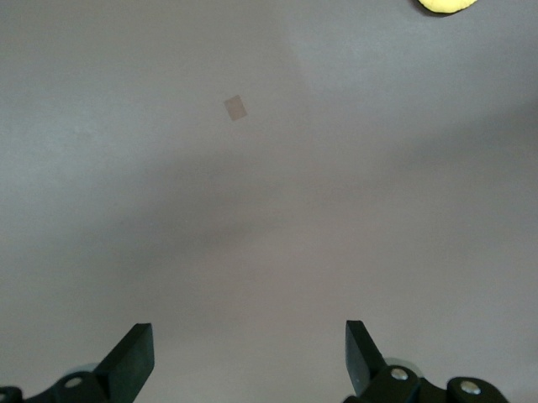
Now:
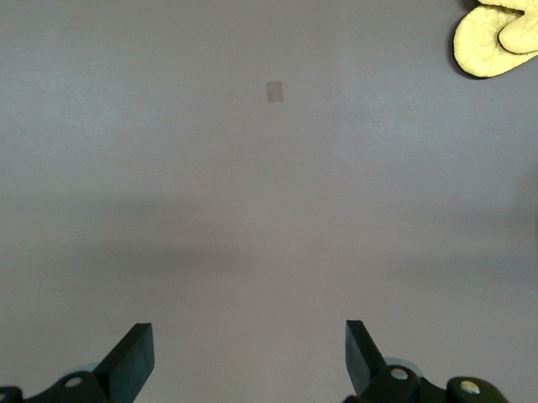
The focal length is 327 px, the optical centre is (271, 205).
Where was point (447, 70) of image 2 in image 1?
[414, 16]
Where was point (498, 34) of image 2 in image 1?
out of view
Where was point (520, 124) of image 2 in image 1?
[516, 47]
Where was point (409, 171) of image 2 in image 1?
[403, 140]
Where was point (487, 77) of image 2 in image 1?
[462, 9]
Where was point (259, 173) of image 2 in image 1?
[249, 194]
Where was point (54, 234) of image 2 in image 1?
[86, 308]
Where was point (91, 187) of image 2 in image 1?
[99, 258]
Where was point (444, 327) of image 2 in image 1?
[482, 279]
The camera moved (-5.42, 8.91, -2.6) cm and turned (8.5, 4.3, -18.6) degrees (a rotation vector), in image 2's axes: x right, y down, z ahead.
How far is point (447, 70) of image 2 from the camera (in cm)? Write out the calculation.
Match in image 1: (414, 16)
Lens distortion: small
With the camera's turn undone = (414, 16) rotated by (-8.5, -4.3, 18.6) degrees = (419, 125)
Parallax in y = 125 − 70 = 55 px
Pixels from centre = 125 − 205 = -80 px
Depth = (focal length × move down − pixels from centre × move ahead) / parallax = (327 × 8.91 − (-80) × (-2.6)) / 55 = (2913.57 − 208) / 55 = 2705.57 / 55 = 49.2 cm
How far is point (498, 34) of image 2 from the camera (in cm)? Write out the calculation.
Match in image 1: out of view, so can't triangulate
Depth by eye ≈ 46.1 cm
